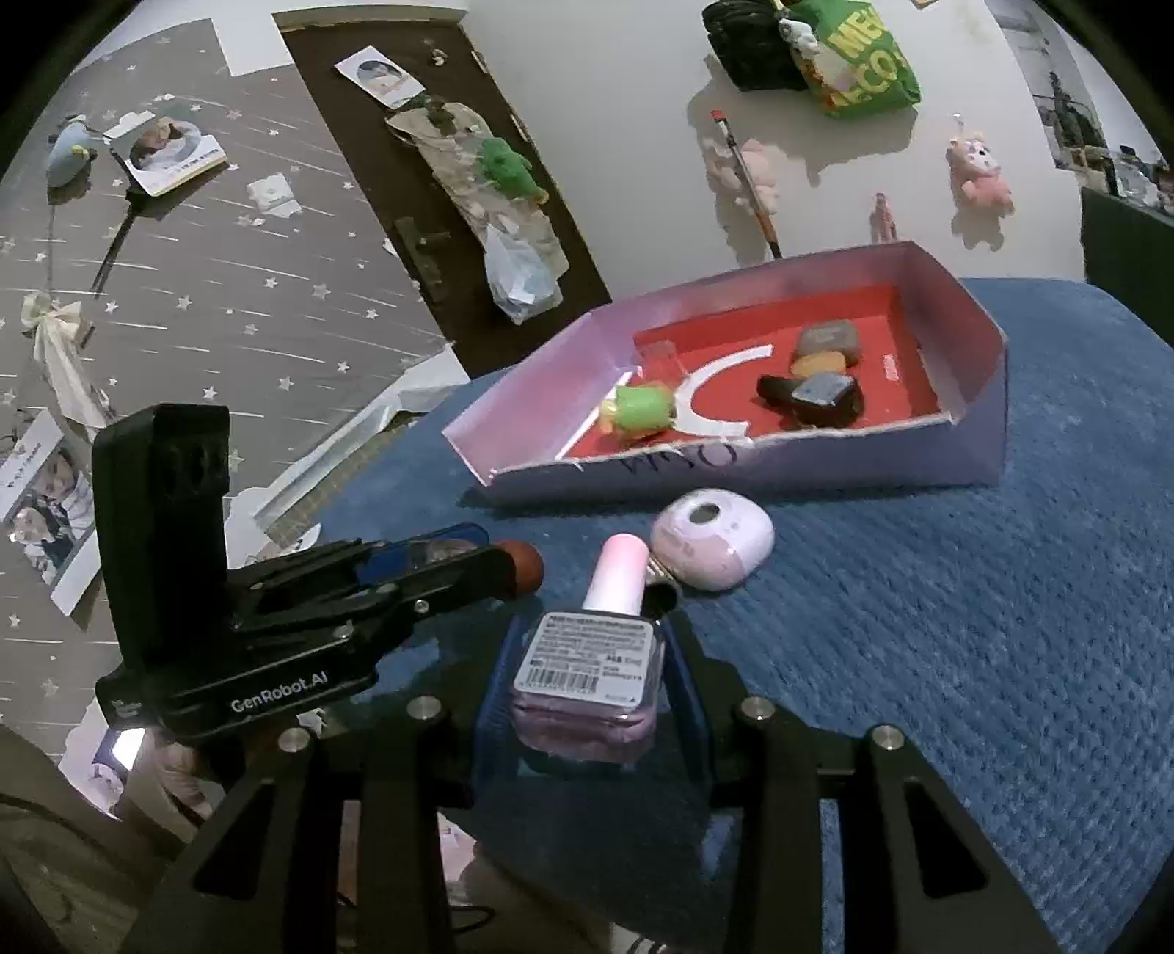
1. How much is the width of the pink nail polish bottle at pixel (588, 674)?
3.1 cm
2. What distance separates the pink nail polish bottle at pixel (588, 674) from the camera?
9.5 cm
